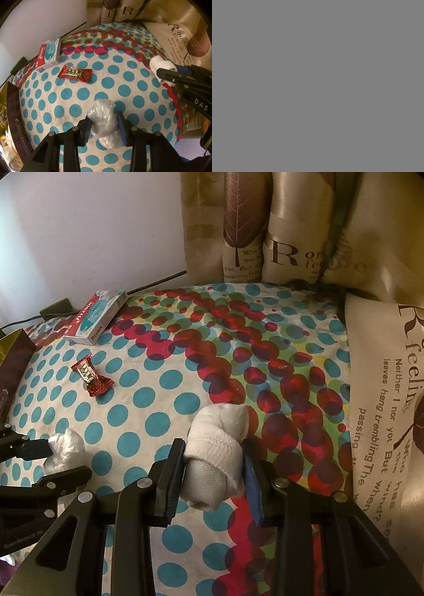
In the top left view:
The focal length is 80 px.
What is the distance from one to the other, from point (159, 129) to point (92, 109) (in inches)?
5.30

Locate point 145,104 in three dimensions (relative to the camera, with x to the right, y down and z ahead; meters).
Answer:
(0.077, 0.024, 0.138)

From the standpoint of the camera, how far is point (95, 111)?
109mm

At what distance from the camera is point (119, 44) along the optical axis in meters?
0.190

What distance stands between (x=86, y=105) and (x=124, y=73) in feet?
0.316

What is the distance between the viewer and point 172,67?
0.097 meters

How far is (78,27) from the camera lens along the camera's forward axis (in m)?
0.201

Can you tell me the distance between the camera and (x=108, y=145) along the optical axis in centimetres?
9.8

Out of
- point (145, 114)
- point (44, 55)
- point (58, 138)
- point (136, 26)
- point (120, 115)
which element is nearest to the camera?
point (58, 138)

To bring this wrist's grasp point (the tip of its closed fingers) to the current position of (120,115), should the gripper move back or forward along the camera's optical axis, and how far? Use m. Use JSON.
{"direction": "back", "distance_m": 0.025}

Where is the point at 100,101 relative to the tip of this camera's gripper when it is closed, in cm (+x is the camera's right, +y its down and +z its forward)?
(-0.6, -2.1, -1.7)

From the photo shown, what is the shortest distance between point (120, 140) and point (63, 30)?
334 mm

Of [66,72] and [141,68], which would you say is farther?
[141,68]

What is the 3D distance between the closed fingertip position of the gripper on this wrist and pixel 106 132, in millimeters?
38

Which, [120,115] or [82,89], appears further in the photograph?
[82,89]

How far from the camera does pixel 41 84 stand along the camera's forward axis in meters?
0.150

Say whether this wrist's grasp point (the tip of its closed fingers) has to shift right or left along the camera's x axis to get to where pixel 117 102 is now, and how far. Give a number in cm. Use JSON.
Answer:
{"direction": "right", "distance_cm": 2.2}

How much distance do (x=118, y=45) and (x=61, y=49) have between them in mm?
160

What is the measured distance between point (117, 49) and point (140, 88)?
0.113 m

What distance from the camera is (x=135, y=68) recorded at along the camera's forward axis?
0.164 meters

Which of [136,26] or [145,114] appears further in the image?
[136,26]

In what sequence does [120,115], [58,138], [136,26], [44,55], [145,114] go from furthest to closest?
[136,26] > [44,55] > [145,114] > [120,115] > [58,138]

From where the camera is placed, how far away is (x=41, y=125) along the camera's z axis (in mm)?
119

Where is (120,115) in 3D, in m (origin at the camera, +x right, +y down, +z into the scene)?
(0.021, 0.033, 0.106)

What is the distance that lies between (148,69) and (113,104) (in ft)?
0.400

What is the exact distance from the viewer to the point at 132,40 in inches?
7.96

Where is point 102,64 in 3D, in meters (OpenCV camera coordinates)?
(-0.004, -0.056, 0.166)
